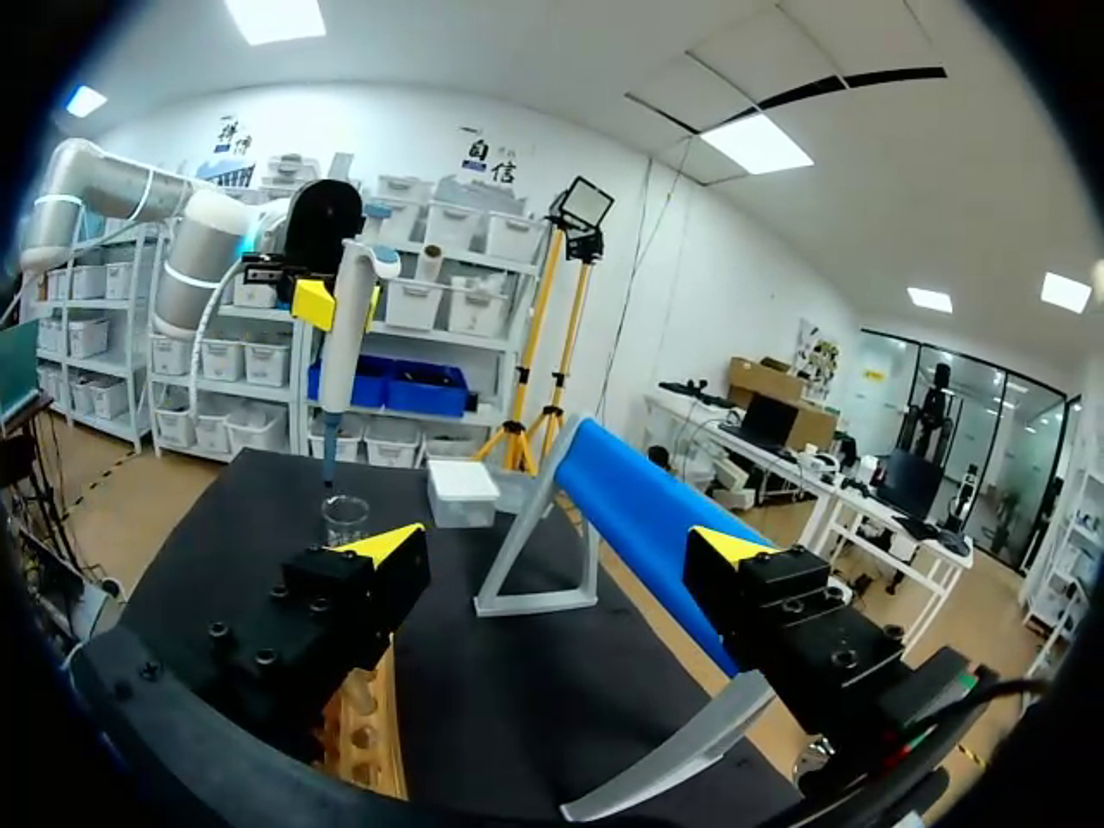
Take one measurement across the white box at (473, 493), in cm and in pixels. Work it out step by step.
Actual span ~ 11.9 cm
Edge pixels: (428, 493), (501, 493)
Span in the image = 501 - 428 = 73 px
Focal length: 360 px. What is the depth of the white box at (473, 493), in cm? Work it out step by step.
Distance from the camera = focal length * actual span / span in the image = 360 * 11.9 / 73 = 58.7 cm
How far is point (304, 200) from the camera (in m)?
0.208
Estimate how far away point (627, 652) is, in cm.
36.4
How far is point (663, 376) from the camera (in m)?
2.935
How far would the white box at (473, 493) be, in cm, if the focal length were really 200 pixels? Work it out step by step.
Distance from the camera = focal length * actual span / span in the image = 200 * 11.9 / 73 = 32.6 cm
